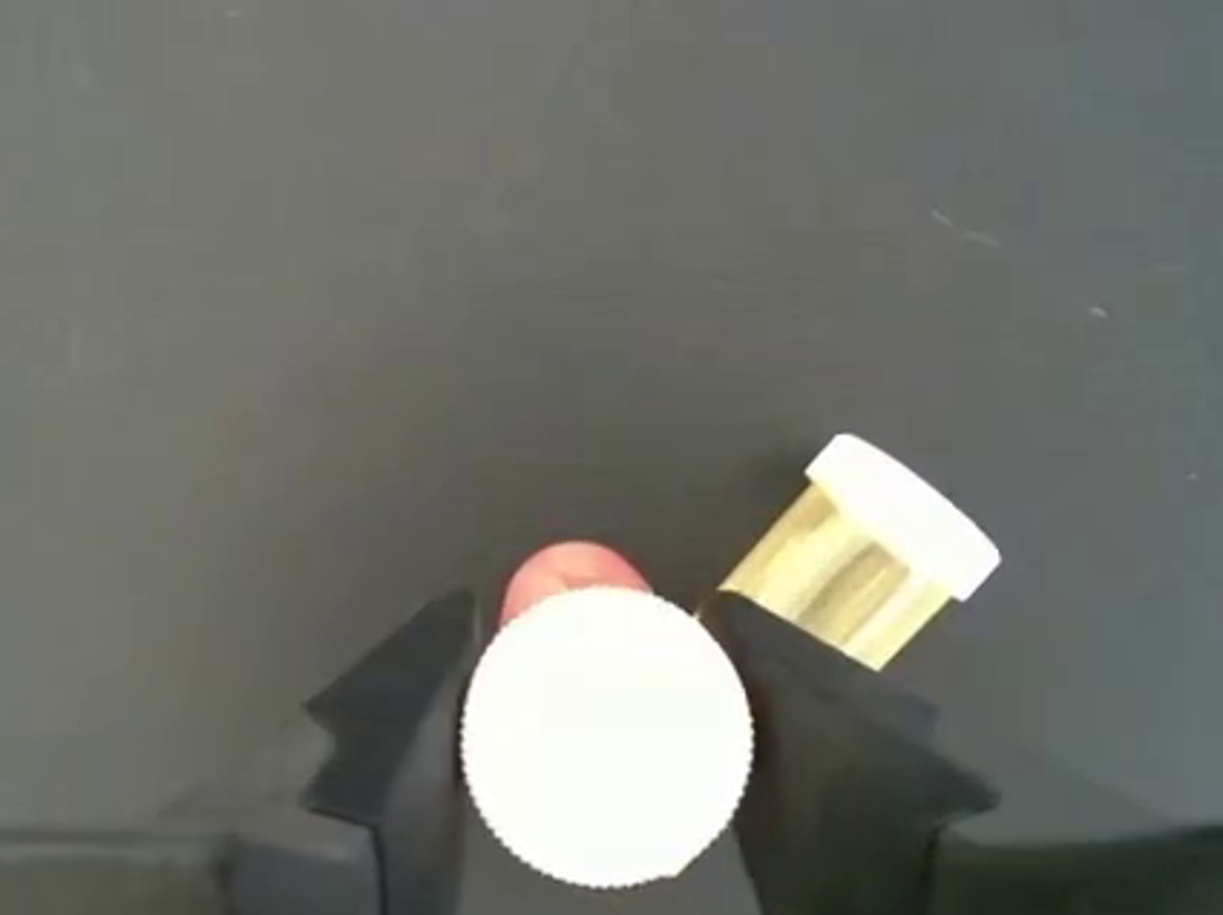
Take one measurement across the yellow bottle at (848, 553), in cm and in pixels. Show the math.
Physical span ≈ 2.4 cm
Endpoints: (787, 508), (935, 617)
Span in the image = √((935 − 787)² + (617 − 508)²) = 184 px
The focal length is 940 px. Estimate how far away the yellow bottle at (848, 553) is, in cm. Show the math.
Distance = focal length × physical span ÷ span in the image = 940 × 2.4 ÷ 184 = 12.3 cm
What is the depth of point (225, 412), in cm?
14.1
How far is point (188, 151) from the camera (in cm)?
13.9
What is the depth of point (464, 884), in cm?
14.4
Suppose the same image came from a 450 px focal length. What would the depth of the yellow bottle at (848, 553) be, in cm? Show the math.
Distance = focal length × physical span ÷ span in the image = 450 × 2.4 ÷ 184 = 5.9 cm
